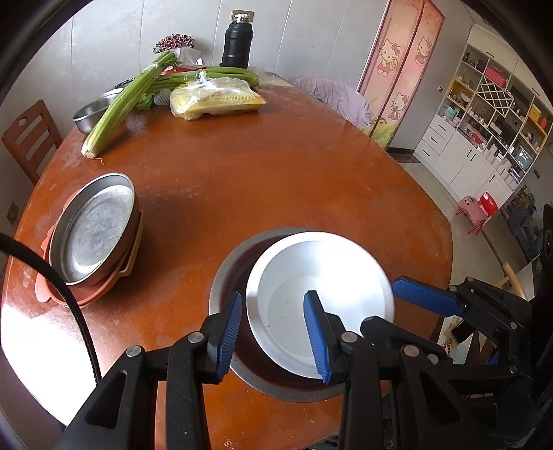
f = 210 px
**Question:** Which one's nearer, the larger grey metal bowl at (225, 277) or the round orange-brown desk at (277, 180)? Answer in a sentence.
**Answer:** Looking at the larger grey metal bowl at (225, 277) and the round orange-brown desk at (277, 180), what sits nearer the lens is the larger grey metal bowl.

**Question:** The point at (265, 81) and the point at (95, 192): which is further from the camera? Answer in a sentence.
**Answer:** Of the point at (265, 81) and the point at (95, 192), the one with the larger depth is the point at (265, 81).

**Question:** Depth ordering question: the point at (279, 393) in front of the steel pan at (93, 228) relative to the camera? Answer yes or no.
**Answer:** yes

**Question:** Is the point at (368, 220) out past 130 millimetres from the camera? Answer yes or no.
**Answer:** yes

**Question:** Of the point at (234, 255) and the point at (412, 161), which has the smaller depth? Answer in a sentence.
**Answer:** Between the point at (234, 255) and the point at (412, 161), the one closer to the camera is the point at (234, 255).

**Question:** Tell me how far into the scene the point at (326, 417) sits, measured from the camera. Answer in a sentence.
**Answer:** The point at (326, 417) is at a depth of 136 millimetres.

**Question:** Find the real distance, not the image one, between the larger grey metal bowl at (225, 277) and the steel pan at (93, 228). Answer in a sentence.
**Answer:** The straight-line distance between the larger grey metal bowl at (225, 277) and the steel pan at (93, 228) is 173 millimetres.

